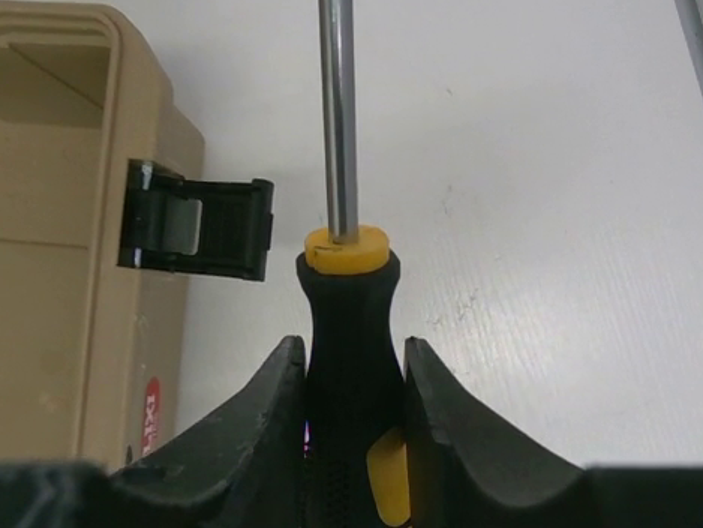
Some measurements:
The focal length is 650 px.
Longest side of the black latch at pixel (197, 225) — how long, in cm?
7.0

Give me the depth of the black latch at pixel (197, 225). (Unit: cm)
33.4

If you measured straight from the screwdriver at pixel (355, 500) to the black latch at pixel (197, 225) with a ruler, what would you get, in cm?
23.0

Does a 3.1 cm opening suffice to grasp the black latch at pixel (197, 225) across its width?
nope

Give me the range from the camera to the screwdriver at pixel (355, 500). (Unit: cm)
13.2

